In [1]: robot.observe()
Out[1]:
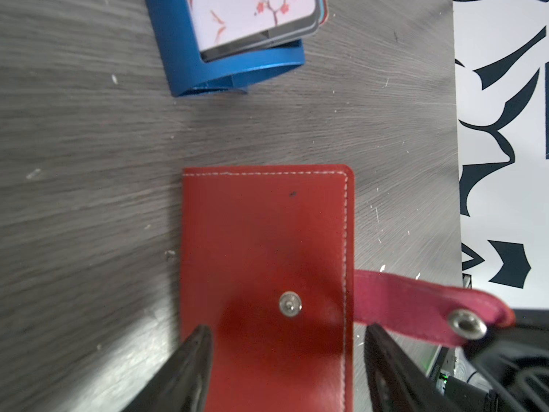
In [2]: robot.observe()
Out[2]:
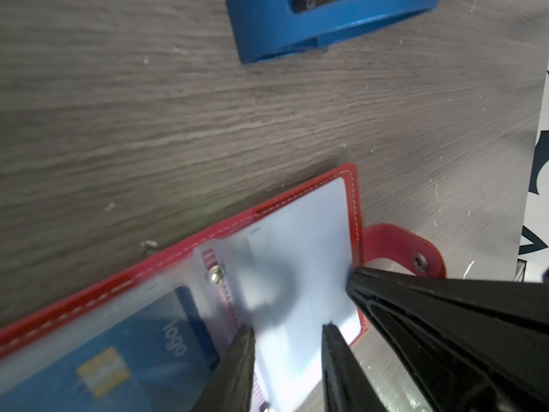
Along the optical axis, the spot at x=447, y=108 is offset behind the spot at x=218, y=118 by 0.099 metres.
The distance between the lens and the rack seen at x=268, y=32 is 0.072 metres.
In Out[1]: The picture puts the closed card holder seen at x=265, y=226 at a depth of 0.100 metres.
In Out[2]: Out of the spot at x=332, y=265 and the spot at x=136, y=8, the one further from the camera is the spot at x=332, y=265.
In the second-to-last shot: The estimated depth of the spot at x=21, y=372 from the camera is 0.083 metres.
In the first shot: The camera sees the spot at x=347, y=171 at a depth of 0.096 metres.
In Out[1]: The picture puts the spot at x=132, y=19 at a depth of 0.101 metres.
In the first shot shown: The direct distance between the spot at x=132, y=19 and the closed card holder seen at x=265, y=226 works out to 0.096 metres.
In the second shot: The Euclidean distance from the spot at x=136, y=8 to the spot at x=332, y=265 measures 0.112 metres.
